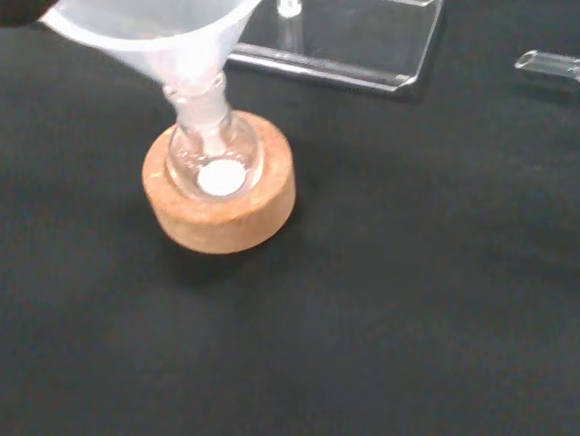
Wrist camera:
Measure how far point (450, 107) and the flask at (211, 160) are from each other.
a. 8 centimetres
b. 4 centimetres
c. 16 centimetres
c. 16 centimetres

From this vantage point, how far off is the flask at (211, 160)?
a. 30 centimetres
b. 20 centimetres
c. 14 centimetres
a. 30 centimetres

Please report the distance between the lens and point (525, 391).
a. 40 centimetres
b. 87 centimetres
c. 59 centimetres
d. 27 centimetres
d. 27 centimetres

